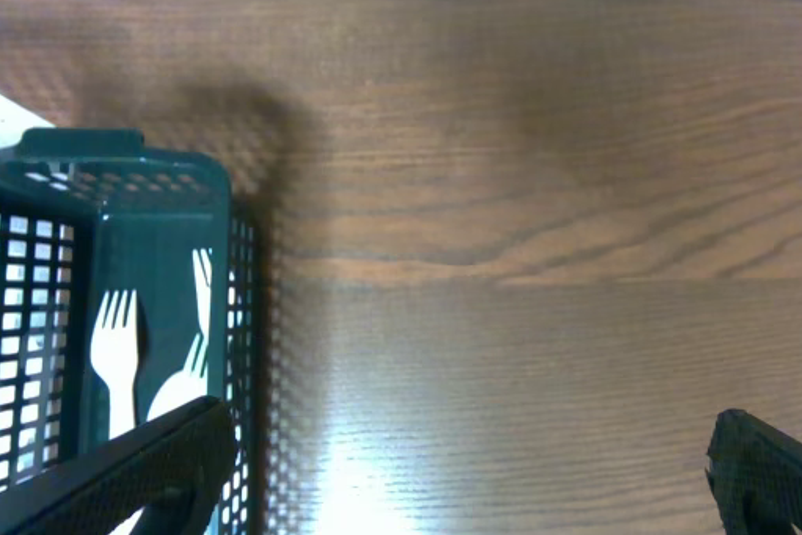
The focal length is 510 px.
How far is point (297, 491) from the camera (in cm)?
30.7
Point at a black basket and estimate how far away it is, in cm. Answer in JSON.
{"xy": [98, 209], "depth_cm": 30.1}
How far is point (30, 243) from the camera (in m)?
0.27
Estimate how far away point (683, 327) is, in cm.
32.8
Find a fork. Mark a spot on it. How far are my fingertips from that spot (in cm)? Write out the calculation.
Where the fingertips would meet: pixel (466, 443), depth ≈ 9.5 cm
Fork: pixel (115, 331), depth ≈ 29.9 cm
Forward = object depth - fingertip depth = 29.9 - 9.5 = 20.4 cm
Right of the fingertips ≈ -20.9 cm
Down from the fingertips ≈ 1.0 cm
Distance = √(forward² + right² + down²) = √(20.4² + (-20.9)² + 1.0²) = 29.2 cm
